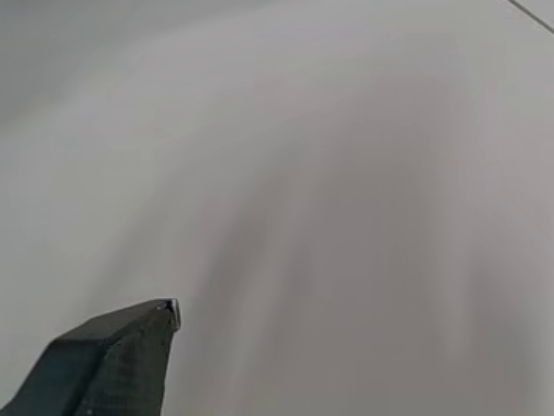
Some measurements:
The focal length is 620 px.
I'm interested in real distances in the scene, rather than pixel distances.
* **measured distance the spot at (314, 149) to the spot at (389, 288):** 5.8 cm.
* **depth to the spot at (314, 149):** 20.7 cm.
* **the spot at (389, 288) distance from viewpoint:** 17.1 cm.
